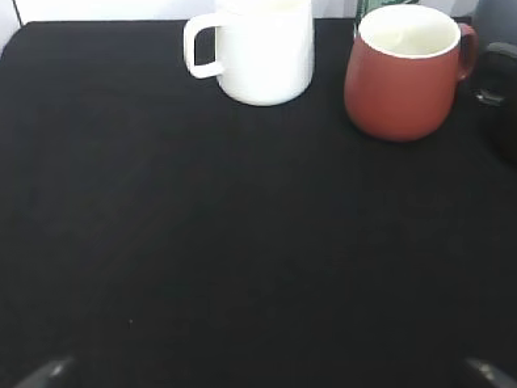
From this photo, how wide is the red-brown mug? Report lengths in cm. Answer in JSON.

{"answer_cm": 8.6}

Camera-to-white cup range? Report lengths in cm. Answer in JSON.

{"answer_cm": 54.1}

